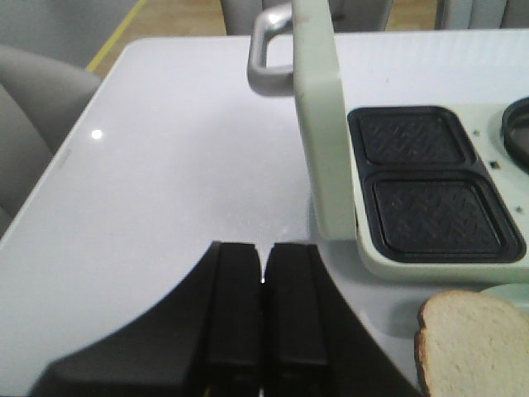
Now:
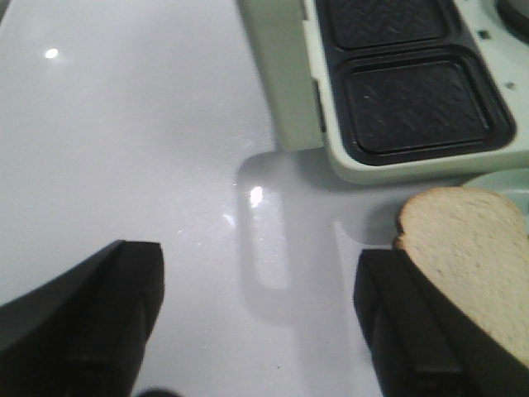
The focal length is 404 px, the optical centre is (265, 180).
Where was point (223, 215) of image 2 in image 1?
hidden
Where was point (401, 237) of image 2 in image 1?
[423, 331]
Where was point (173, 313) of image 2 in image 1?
hidden
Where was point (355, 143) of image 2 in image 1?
[382, 241]
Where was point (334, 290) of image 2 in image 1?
hidden
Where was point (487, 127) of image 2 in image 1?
[500, 243]
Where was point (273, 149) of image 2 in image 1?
[306, 237]
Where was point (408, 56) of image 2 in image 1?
[429, 175]
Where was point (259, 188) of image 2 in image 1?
hidden
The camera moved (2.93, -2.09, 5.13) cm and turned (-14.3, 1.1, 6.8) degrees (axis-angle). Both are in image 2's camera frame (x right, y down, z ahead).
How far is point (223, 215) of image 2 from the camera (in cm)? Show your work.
In image 1: hidden, so can't triangulate
Depth ≈ 38.0 cm
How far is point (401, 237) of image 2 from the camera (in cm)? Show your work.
In image 1: (423, 331)
Lens distortion: small
With the camera's turn undone = (423, 331) rotated by (14.3, -1.1, -6.8) degrees = (416, 206)
Disparity in y = 206 − 237 = -31 px
Pixels from centre = 206 − 180 = 26 px
Depth = (focal length × move down − pixels from centre × move ahead) / disparity = (404 × (-2.09) − 26 × 5.13) / (-31) = (-844.36 − 133.38) / (-31) = -977.74 / (-31) = 31.5 cm
